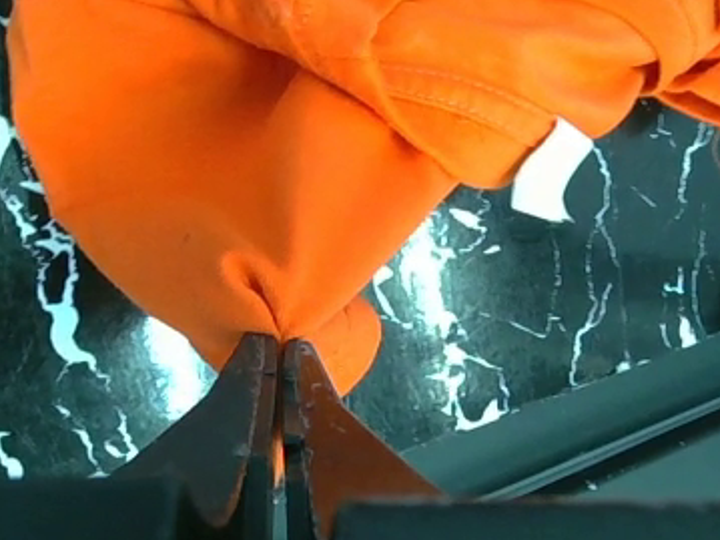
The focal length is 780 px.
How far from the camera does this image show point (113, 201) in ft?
0.620

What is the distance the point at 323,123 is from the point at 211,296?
0.059 meters

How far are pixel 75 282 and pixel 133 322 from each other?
2.1 centimetres

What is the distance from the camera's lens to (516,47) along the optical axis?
224 mm

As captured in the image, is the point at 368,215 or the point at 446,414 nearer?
the point at 368,215

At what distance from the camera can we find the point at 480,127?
22.1cm

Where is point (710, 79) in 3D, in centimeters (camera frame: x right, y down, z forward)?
(12.5, -6.8, 28.8)

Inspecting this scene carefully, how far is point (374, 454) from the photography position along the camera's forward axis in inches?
3.50

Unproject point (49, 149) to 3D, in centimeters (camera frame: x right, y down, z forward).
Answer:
(-8.1, -3.1, 19.7)

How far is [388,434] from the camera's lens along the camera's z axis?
0.913 feet

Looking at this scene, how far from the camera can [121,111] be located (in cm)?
19.6

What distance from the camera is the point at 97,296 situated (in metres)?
0.225

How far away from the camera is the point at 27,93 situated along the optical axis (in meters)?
0.194

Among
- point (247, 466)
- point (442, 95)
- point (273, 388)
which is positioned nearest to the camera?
point (247, 466)

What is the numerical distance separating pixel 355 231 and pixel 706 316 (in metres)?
0.222

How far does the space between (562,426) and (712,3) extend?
0.163 m

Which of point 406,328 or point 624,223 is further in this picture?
point 624,223

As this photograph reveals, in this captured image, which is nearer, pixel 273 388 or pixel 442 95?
pixel 273 388

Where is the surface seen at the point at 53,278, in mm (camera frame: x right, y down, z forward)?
(-88, 2, 218)

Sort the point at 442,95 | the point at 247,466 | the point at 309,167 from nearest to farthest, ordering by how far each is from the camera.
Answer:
1. the point at 247,466
2. the point at 309,167
3. the point at 442,95

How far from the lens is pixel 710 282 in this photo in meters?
0.342

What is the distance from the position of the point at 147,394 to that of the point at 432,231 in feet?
0.363

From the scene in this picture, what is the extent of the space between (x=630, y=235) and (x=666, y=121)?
0.047m
